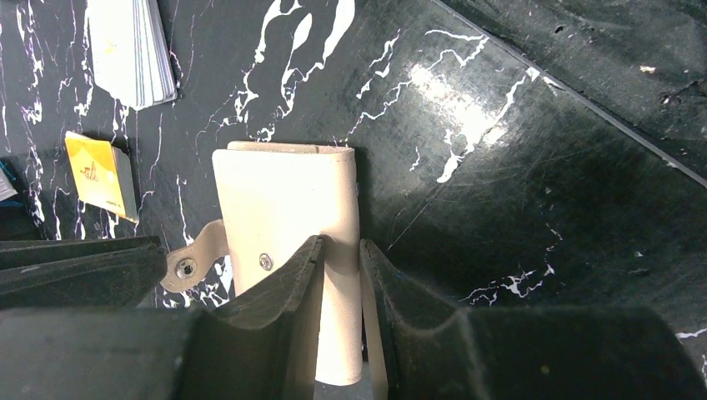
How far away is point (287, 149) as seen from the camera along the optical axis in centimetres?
16.0

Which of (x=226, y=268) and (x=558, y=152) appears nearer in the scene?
(x=558, y=152)

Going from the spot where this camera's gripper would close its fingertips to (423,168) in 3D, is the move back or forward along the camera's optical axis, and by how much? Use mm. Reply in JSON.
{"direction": "back", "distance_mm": 21}

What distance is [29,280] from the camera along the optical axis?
0.125 metres

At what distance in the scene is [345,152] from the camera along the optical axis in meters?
0.138

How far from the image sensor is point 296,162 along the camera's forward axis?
142 millimetres

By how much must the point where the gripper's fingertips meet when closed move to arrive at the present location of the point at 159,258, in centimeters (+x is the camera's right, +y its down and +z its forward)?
(-7.9, 0.6, 0.7)

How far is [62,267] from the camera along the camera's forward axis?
13.4 cm

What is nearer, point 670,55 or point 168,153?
point 670,55

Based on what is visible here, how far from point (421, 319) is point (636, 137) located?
7.8 cm

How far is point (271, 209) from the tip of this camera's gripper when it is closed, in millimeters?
35

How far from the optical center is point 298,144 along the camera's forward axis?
0.160m

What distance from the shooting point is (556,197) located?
10.6 centimetres

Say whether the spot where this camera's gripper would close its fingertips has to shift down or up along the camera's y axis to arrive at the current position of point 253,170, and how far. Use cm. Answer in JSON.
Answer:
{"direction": "up", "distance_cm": 3.2}

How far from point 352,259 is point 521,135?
0.078 meters

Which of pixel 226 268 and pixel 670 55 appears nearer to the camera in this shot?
pixel 670 55

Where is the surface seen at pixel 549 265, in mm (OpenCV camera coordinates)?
(63, 19, 112)

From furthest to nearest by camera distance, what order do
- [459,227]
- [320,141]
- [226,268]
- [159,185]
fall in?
[159,185] → [226,268] → [320,141] → [459,227]

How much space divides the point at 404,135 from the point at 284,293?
72mm

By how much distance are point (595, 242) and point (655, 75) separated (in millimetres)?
48

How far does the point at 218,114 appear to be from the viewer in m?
0.188

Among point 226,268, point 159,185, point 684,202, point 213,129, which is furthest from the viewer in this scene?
point 159,185

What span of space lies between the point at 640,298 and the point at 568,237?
2.4 centimetres

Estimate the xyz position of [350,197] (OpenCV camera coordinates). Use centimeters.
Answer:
(0.1, -0.3, 14.2)

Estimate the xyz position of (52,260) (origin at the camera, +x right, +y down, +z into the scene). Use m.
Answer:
(-0.124, 0.024, 0.150)

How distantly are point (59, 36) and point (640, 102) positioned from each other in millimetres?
369

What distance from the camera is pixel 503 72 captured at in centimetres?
10.6
